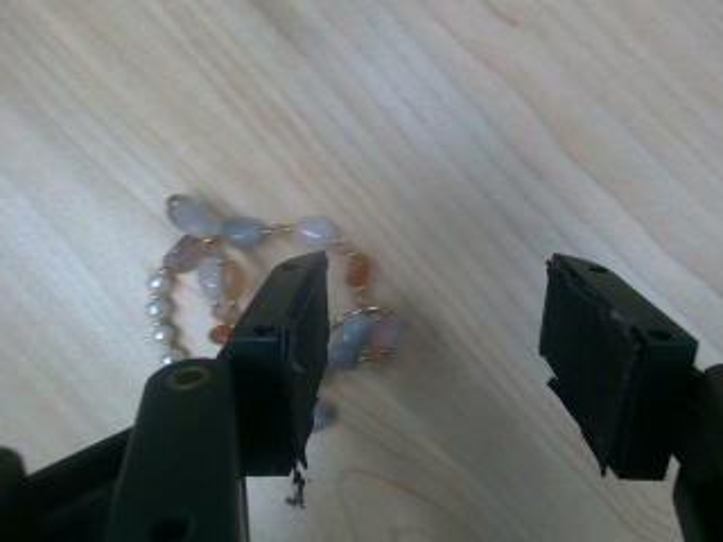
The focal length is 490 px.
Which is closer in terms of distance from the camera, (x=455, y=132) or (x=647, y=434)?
(x=647, y=434)

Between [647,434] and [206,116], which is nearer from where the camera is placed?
[647,434]

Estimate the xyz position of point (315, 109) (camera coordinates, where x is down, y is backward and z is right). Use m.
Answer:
(-0.047, -0.144, -0.013)

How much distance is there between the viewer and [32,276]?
137mm

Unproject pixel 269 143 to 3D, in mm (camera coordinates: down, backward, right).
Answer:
(-37, -143, -26)

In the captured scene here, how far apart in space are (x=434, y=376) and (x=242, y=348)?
7.7 centimetres

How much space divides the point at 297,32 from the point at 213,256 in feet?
0.23

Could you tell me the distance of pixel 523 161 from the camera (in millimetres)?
144

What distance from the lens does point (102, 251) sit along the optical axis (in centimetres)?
13.8

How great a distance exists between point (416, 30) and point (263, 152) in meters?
0.06

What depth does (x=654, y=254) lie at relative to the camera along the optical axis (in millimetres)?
142

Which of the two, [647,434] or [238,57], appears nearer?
[647,434]

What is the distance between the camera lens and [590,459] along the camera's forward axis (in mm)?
136

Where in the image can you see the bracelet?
[249,281]

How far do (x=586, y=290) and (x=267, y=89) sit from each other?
4.18 inches

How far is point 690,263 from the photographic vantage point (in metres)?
0.14

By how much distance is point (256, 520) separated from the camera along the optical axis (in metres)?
0.13

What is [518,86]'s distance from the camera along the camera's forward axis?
0.15 meters
